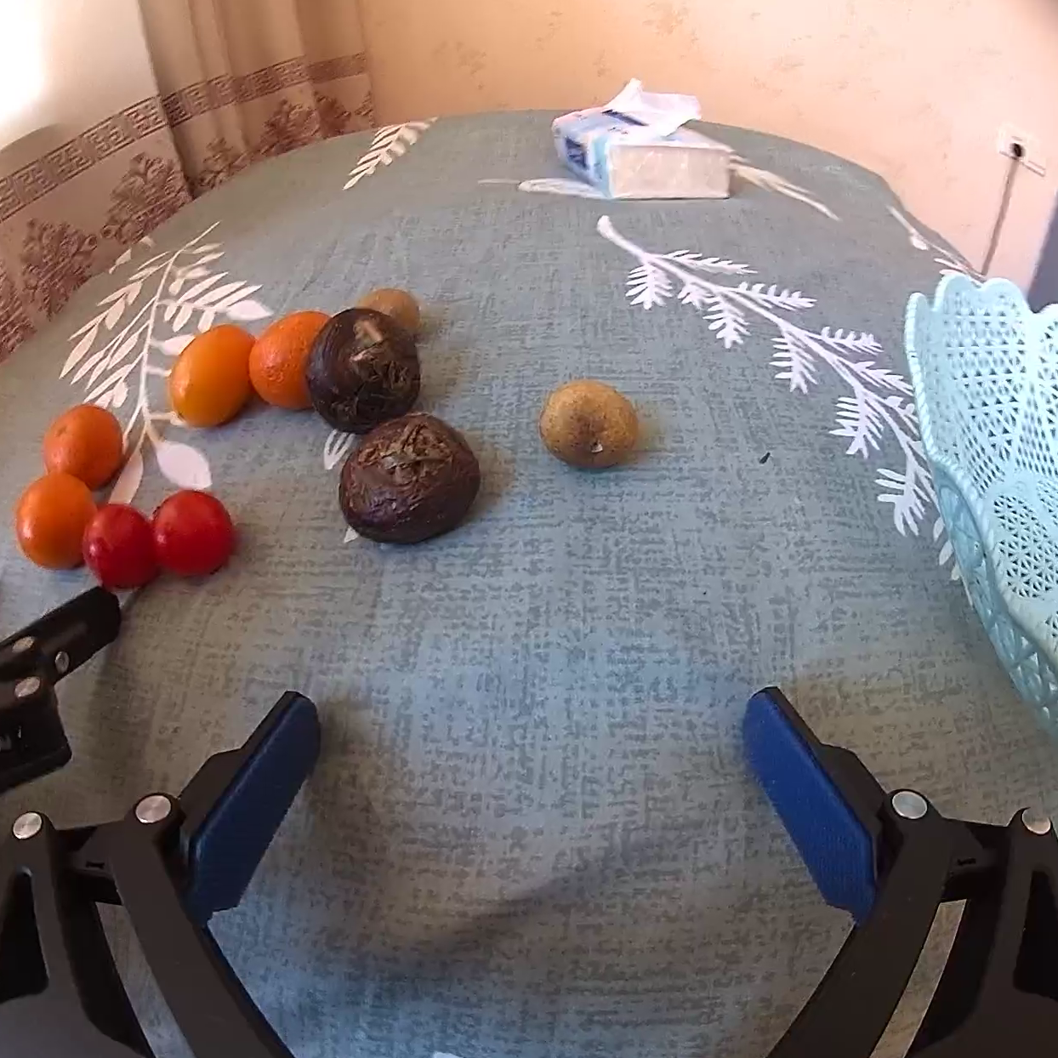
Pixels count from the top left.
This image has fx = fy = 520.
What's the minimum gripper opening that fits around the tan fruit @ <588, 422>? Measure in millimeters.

about 28 millimeters

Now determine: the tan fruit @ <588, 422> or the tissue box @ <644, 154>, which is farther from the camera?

the tissue box

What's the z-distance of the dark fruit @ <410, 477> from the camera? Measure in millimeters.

about 130 millimeters

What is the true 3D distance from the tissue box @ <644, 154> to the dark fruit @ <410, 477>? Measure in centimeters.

about 28.5 centimeters

